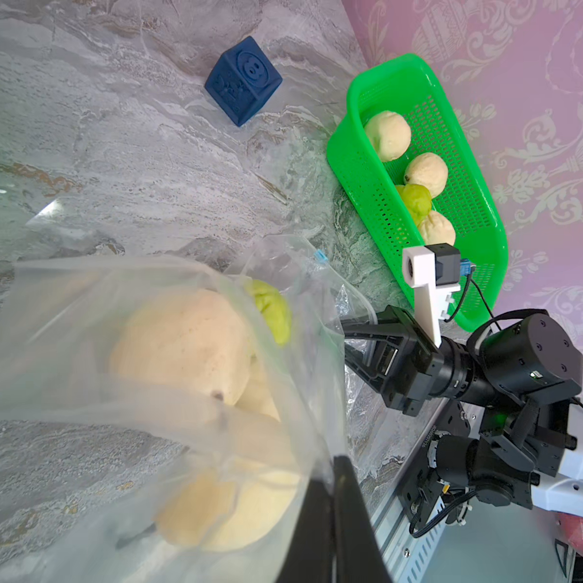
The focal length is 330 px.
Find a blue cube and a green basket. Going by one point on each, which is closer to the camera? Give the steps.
Blue cube: pixel (244, 79), depth ~ 34.7 cm
Green basket: pixel (380, 207), depth ~ 44.9 cm
Compare the depths: 34.7 < 44.9
Closer to the camera: blue cube
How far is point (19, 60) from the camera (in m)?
0.268
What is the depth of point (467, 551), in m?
0.530
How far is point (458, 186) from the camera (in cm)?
60.7
